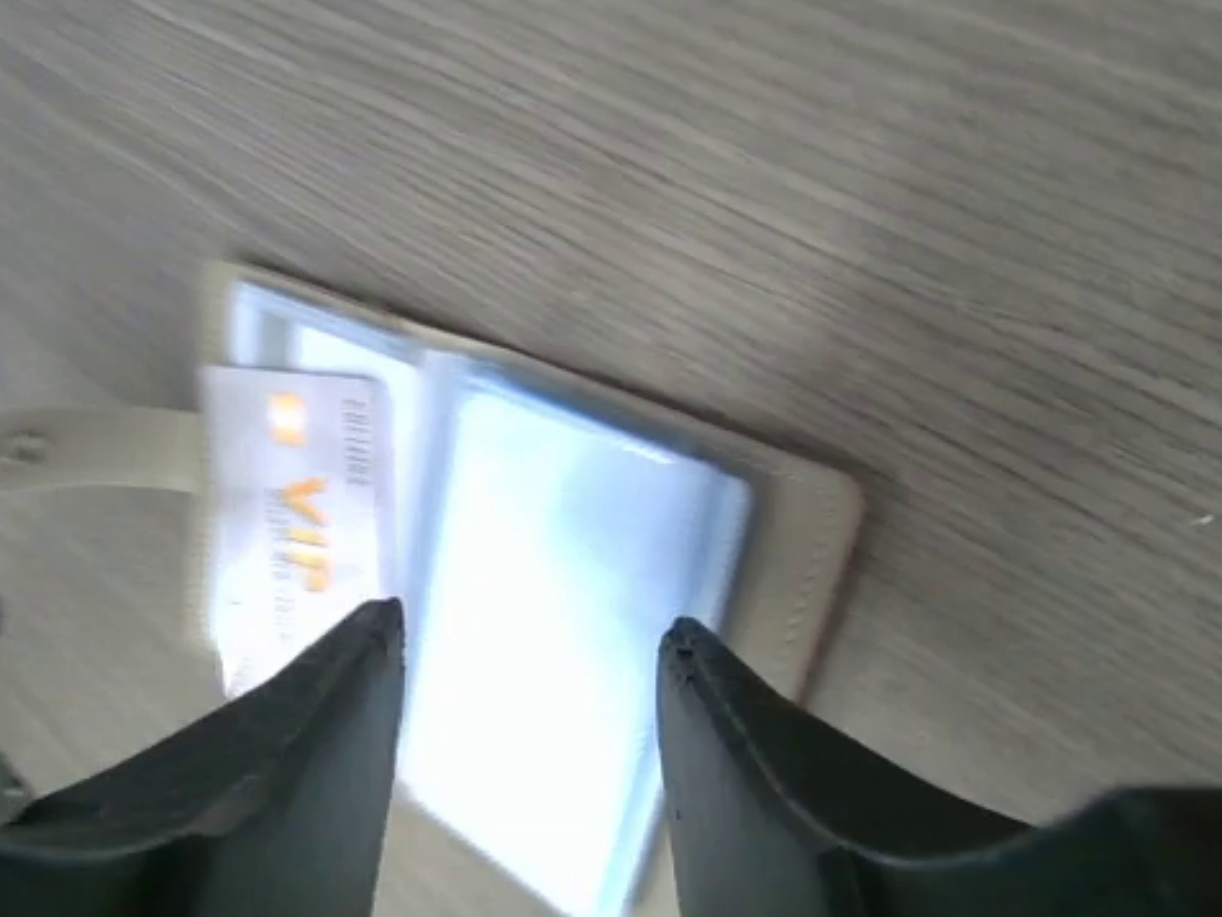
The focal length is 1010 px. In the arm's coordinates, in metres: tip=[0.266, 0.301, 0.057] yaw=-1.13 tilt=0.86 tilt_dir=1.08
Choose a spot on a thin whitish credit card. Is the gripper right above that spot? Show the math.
Thin whitish credit card: at (298, 441)
Where the gripper would land: (636, 580)
Error right in the image ~ -0.085 m
Error up in the image ~ 0.016 m
Image right, in the arm's axes = (cos(yaw), sin(yaw)) = (cos(-1.13), sin(-1.13)) = (0.427, -0.904)
Image up, in the arm's axes = (-sin(yaw), cos(yaw)) = (0.904, 0.427)
Move = error right * image right + error up * image up = -0.085 * (0.427, -0.904) + 0.016 * (0.904, 0.427) = (-0.022, 0.084) m
Target = tip + move = (0.266, 0.301) + (-0.022, 0.084) = (0.244, 0.385) m
Distance to move = sqrt((-0.022)**2 + 0.084**2) = 0.087 m
Lined up (within 0.02 m)? 0.087 >= 0.02, so no
